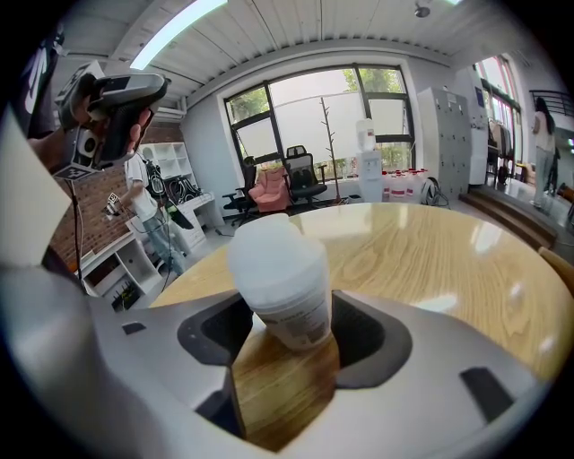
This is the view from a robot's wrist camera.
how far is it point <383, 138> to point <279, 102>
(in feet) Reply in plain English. The distance from point <383, 138> to point <279, 102> is 6.9 ft.
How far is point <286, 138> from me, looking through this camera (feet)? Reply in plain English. The distance from the camera to point <286, 138> is 7.7 ft.
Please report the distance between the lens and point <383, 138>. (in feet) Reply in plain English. Measured from the camera, point <383, 138> is 6.6 ft away.
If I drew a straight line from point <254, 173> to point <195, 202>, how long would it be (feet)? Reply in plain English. The distance of point <254, 173> from point <195, 202> is about 3.7 ft.
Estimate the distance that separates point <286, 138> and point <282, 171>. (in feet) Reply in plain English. From point <286, 138> to point <282, 171> it is 2.3 ft.
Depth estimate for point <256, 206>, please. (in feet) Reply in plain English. The camera's distance to point <256, 206> comes out to 7.9 ft.
